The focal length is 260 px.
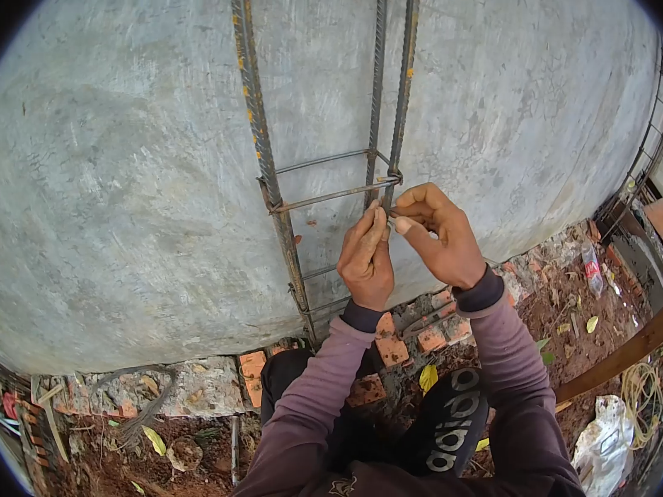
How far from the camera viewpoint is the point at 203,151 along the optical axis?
0.795 feet

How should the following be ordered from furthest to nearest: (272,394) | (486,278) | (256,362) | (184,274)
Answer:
(256,362)
(272,394)
(184,274)
(486,278)

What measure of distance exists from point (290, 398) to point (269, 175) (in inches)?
12.05

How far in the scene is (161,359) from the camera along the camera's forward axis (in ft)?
1.913

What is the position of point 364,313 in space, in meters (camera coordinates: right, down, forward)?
(0.044, 0.088, 0.338)

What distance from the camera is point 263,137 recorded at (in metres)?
0.179

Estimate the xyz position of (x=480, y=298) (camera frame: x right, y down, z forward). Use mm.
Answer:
(165, 55, 245)

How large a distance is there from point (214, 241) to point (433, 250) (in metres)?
0.294

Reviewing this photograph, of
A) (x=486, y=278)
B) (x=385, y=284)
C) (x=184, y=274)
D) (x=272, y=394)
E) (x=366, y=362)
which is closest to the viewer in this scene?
(x=486, y=278)

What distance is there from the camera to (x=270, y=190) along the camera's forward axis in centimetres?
22.1

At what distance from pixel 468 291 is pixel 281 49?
318 millimetres

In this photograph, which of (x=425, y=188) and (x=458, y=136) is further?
(x=458, y=136)

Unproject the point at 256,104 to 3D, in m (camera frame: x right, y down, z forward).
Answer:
(-0.054, -0.103, 0.156)

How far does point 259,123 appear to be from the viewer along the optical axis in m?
0.168

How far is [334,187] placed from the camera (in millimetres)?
339

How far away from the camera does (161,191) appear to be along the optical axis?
25.5 cm

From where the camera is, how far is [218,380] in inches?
24.22

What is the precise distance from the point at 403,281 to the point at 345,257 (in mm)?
390

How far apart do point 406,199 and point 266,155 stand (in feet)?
0.557

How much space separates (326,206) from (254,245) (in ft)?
0.410

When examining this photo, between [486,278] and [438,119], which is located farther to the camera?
[438,119]

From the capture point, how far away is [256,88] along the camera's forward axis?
146mm

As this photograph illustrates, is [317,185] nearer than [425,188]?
No
